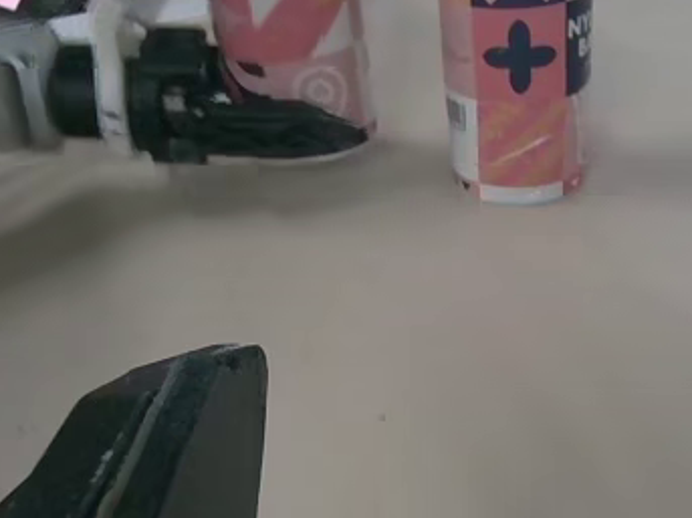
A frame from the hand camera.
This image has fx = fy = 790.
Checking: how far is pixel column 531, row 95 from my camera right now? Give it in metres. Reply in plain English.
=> Looking through the camera, pixel column 531, row 95 is about 0.339 m away.
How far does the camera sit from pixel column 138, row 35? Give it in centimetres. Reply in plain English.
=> In camera coordinates, pixel column 138, row 35 has a depth of 40.2 cm.
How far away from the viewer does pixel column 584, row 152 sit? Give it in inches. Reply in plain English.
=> The camera is separated from pixel column 584, row 152 by 14.2 in.
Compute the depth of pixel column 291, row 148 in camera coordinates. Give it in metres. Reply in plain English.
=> Measured from the camera, pixel column 291, row 148 is 0.391 m away.
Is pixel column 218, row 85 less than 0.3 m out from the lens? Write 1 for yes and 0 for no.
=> 0
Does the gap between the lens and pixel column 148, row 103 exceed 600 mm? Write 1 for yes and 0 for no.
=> 0
